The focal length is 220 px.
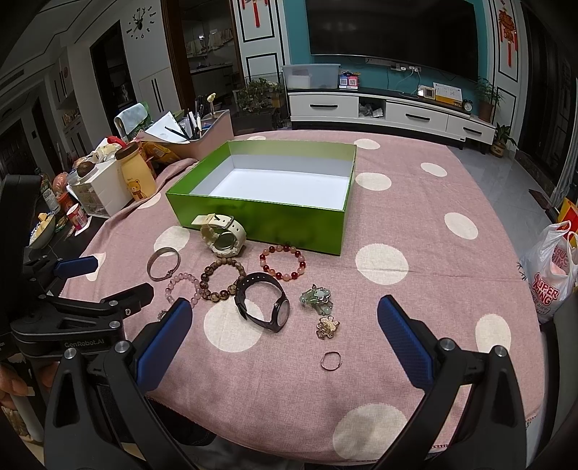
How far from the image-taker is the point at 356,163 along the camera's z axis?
0.462 m

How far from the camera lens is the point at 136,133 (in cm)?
57.1

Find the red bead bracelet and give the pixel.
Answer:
(282,262)

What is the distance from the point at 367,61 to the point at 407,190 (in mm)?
1938

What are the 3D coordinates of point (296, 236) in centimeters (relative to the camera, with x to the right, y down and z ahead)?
(1.3, 0.3, 28.7)

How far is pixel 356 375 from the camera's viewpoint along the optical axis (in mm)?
177

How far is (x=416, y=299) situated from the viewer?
0.224m

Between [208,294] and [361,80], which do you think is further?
[361,80]

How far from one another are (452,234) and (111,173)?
0.715m

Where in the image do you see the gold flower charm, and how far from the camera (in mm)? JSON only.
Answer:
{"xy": [328, 327], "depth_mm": 207}

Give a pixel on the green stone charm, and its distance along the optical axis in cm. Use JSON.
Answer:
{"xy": [316, 298], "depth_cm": 23.1}

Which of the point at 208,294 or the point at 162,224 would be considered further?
the point at 162,224

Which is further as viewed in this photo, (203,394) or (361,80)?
(361,80)

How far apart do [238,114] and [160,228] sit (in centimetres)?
182.7

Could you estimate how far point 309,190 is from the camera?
15.67 inches

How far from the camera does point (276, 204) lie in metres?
0.257

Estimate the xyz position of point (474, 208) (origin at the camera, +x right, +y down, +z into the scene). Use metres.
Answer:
(0.378, -0.052, 0.323)

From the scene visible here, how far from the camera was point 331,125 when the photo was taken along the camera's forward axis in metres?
1.802

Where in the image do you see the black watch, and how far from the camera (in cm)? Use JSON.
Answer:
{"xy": [263, 300], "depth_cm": 25.2}

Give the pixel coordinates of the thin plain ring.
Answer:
(331,360)

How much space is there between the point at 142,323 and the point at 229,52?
14.287ft

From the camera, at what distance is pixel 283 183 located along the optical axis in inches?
16.63
